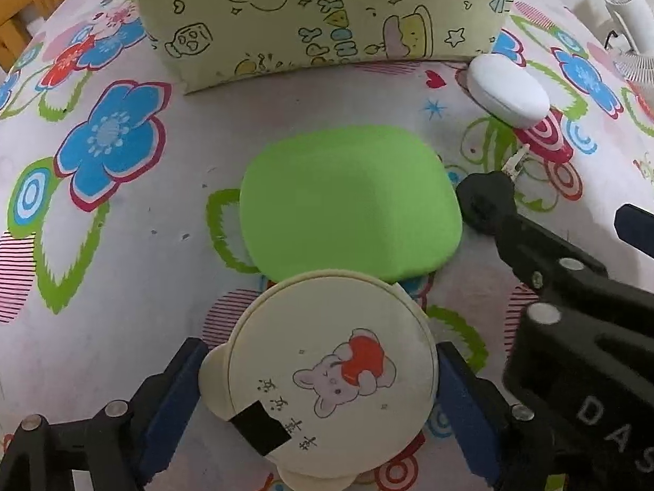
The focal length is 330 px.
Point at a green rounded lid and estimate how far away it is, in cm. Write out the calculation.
Location: (349, 201)
Edges: (238, 204), (458, 204)
Size in the image = 458 - 238 = 220 px
Actual size: about 9.3 cm
Depth = focal length * actual size / size in the image = 330 * 9.3 / 220 = 14.0 cm
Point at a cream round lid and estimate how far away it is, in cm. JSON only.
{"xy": [329, 378], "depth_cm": 10.1}
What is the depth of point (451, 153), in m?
0.147
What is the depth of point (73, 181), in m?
0.145
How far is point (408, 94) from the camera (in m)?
0.161
